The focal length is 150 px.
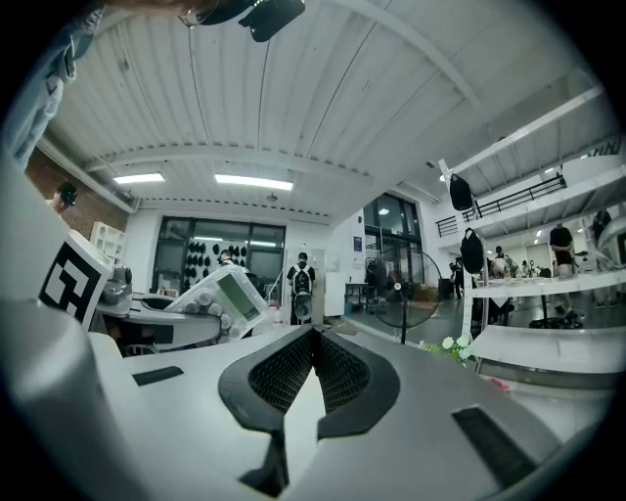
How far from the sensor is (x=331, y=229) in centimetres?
409.0

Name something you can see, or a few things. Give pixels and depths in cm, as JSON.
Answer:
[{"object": "calculator", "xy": [220, 298], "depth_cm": 15.5}]

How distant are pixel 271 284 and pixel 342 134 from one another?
3382 mm

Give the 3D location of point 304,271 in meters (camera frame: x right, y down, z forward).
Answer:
(-0.181, 0.343, 2.621)

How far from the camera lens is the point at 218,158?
162.3cm

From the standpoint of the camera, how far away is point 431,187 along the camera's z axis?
5200 mm

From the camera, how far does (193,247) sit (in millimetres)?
3159

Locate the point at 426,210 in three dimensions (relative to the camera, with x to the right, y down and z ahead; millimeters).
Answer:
(5435, -2020, 6011)

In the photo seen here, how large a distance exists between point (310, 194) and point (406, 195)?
507.3 cm

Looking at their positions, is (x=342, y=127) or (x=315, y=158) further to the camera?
(x=315, y=158)

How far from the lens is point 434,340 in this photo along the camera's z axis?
158.2 cm

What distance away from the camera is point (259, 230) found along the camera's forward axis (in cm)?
374.0

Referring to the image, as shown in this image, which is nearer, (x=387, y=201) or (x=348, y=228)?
(x=348, y=228)

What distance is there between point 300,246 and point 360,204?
68.14 inches

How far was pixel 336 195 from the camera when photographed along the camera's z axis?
2.97 meters

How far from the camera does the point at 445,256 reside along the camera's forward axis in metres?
5.75

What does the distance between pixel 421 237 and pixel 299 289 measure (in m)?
6.16

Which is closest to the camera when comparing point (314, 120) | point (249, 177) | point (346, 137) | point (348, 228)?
point (314, 120)
